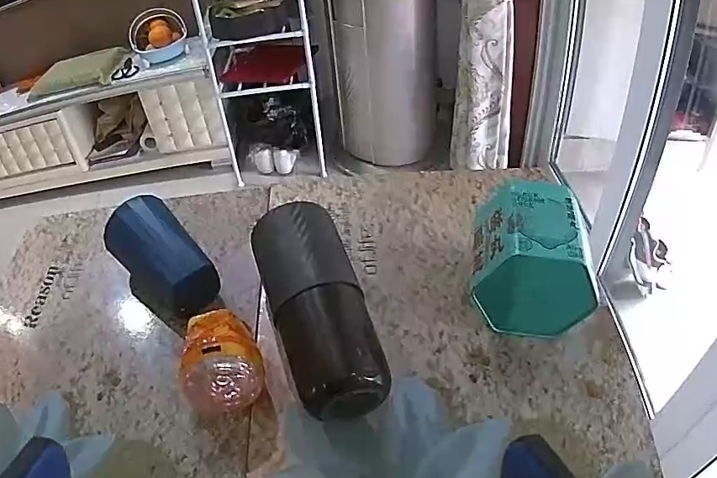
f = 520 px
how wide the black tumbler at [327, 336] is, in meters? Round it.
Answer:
Measured across, the black tumbler at [327, 336] comes to 0.07 meters.
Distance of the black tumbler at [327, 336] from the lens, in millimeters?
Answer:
From the viewpoint of this photo, the black tumbler at [327, 336] is 362 millimeters away.
